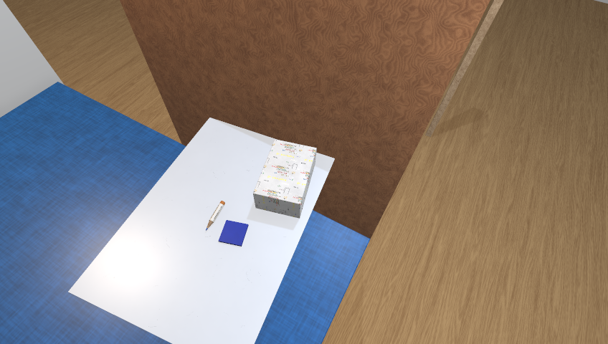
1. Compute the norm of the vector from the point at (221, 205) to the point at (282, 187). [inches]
6.7
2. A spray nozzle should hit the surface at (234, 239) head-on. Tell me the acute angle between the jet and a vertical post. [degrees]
1
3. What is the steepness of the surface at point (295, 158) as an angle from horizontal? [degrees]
0
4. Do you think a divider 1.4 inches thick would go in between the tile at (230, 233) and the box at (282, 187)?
Yes.
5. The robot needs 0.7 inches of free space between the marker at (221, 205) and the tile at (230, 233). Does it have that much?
Yes.
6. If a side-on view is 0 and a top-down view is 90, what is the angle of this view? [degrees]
55
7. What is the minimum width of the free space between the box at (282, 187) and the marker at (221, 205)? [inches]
3.1
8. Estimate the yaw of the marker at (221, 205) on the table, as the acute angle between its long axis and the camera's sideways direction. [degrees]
69
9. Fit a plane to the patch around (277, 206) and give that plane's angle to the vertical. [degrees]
0
